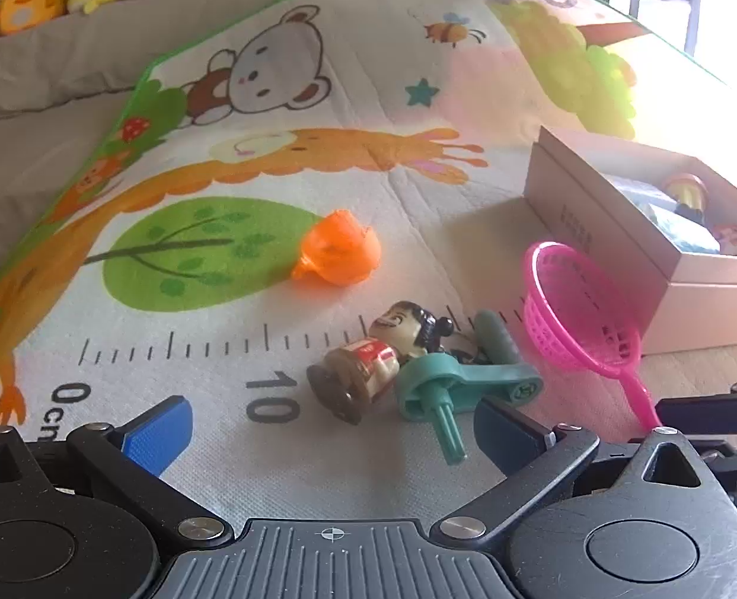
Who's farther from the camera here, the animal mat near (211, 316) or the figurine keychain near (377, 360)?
animal mat
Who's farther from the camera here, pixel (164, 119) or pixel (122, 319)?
pixel (164, 119)
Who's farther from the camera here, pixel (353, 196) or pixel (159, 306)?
pixel (353, 196)
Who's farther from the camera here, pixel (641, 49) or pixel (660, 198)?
pixel (641, 49)
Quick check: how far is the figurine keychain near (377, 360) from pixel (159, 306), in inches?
5.3
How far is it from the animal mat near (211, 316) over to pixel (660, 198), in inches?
14.2
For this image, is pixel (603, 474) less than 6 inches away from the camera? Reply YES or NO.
YES
